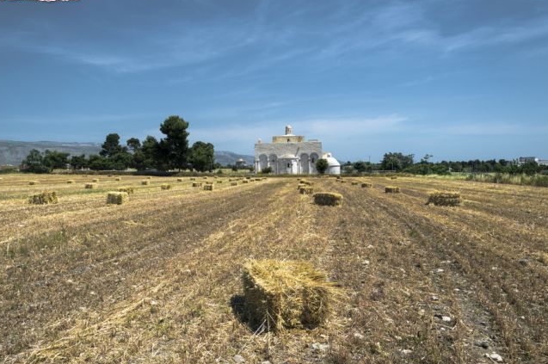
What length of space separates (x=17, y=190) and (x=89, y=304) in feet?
97.5

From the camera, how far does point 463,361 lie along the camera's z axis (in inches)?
185

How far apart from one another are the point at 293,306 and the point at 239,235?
267 inches

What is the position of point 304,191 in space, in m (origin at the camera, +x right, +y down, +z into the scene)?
(2.57, 0.80, 31.17)

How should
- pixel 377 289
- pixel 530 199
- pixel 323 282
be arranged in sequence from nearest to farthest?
pixel 323 282 < pixel 377 289 < pixel 530 199

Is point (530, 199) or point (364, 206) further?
point (530, 199)

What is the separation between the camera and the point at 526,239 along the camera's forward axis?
11724 millimetres

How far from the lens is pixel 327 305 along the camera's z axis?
580 cm

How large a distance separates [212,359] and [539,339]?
4.47m

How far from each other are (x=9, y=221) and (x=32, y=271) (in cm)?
747

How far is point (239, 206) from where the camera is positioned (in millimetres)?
20770

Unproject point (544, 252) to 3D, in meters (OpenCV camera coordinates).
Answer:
(7.14, 1.87, 10.12)

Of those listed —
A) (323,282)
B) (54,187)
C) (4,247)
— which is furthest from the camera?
(54,187)

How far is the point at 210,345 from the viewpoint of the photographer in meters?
5.05

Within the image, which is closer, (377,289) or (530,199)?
(377,289)

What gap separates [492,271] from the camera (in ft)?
27.5

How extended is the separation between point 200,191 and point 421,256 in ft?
86.5

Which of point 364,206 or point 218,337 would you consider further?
point 364,206

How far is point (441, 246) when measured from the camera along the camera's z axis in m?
10.9

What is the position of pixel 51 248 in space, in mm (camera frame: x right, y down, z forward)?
(-6045, 1802, 9910)

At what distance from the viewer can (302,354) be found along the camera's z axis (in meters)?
5.00

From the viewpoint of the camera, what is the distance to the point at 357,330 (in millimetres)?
5599

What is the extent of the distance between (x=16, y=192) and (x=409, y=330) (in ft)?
103
